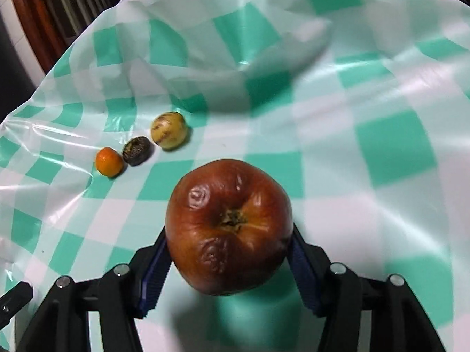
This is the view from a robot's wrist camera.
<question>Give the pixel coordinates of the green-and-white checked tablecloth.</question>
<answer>(x=388, y=161)</answer>
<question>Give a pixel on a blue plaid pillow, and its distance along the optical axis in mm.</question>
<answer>No blue plaid pillow in this image.</answer>
